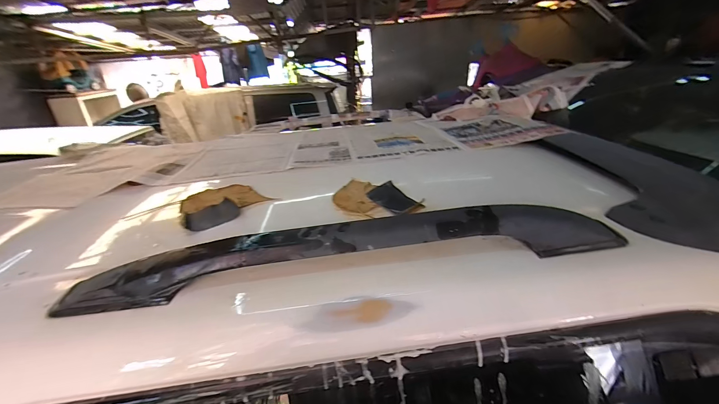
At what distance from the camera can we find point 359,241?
1.472 feet

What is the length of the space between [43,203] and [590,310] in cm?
139.7

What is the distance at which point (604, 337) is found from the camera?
0.421 meters

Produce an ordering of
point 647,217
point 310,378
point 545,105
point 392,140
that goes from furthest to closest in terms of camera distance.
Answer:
point 545,105 > point 392,140 > point 647,217 > point 310,378

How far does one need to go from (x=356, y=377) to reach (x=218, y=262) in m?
0.247

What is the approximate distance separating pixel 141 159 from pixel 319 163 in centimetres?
75.6

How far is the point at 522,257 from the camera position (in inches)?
18.46

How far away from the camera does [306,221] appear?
552 mm

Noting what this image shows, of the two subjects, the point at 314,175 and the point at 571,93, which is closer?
the point at 314,175

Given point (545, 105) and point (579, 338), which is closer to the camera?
point (579, 338)

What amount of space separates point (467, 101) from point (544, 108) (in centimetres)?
32.3

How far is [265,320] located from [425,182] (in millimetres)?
452

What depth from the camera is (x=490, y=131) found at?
989 millimetres

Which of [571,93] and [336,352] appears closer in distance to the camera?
[336,352]

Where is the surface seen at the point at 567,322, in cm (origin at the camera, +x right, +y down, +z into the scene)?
(28.6, 16.5, 42.2)

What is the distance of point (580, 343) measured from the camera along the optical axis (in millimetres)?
415

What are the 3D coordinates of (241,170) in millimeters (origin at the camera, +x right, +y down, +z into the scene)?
(-320, -85, 832)

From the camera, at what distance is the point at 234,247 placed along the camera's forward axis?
0.449 m

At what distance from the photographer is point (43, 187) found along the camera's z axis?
37.16 inches

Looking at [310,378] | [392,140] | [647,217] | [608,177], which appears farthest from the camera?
[392,140]

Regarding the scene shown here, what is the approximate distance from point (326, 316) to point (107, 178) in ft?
3.286

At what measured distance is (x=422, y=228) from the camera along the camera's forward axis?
454mm

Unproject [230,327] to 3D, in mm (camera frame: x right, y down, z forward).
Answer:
(-177, 172, 421)
